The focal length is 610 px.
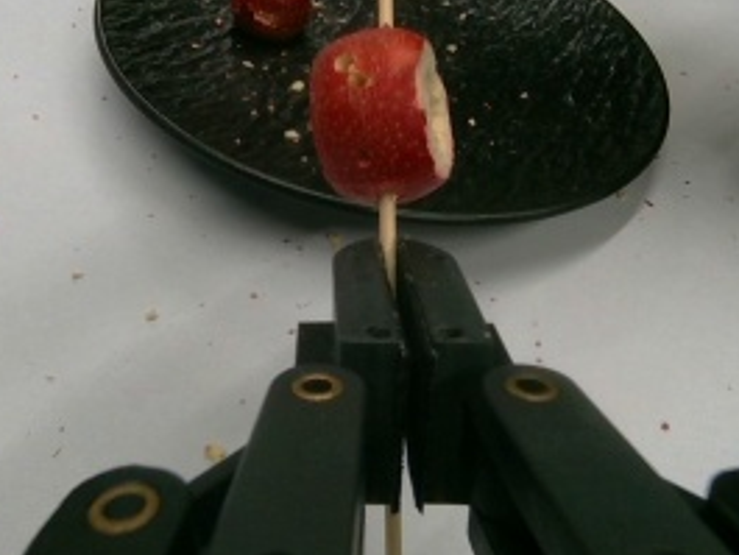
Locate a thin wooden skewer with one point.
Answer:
(383, 221)

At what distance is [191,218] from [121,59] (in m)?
0.055

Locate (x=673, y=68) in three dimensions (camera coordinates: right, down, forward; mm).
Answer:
(139, -96, 283)

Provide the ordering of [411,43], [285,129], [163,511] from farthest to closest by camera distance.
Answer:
[285,129]
[411,43]
[163,511]

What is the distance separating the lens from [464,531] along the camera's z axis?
133 millimetres

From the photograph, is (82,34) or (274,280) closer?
(274,280)

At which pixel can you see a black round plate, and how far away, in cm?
[573, 104], 22.4 cm

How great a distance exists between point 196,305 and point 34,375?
4.1 centimetres

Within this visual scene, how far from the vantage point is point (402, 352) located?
78mm

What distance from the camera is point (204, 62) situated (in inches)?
7.87

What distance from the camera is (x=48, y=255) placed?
0.516ft

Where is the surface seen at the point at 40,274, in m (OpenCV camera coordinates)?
(-0.087, -0.001, 0.153)

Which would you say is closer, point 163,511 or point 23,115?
point 163,511

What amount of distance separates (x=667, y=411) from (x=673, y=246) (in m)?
0.065

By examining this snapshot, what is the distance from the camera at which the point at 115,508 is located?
0.184ft

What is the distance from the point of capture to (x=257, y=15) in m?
0.210

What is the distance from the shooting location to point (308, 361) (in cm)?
8.4

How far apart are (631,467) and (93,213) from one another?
6.13 inches

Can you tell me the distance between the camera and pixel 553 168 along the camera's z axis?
7.58 inches

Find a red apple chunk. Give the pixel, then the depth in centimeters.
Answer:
(380,118), 8.5 centimeters
